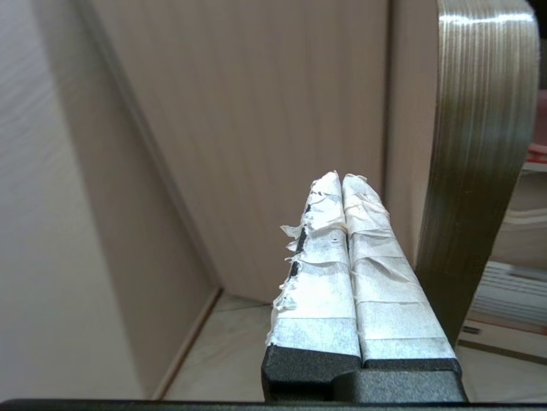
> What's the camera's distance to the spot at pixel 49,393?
approx. 62.3 cm
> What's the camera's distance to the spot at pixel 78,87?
approx. 59.5 cm
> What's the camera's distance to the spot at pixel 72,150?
approx. 60.0 cm
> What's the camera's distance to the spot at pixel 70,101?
approx. 58.5 cm
